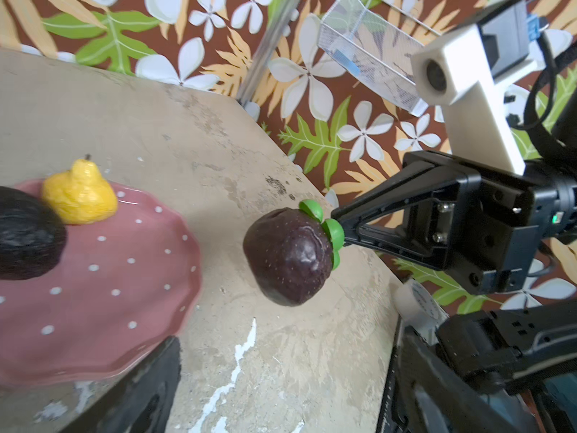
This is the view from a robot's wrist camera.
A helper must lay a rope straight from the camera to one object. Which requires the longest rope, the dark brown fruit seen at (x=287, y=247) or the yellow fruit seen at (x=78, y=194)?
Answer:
the yellow fruit
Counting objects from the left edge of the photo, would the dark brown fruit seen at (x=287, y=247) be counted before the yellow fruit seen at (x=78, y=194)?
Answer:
no
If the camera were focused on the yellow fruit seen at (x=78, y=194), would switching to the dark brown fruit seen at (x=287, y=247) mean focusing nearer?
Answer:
yes
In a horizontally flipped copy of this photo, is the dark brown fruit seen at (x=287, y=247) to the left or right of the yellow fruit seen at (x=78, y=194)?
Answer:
left
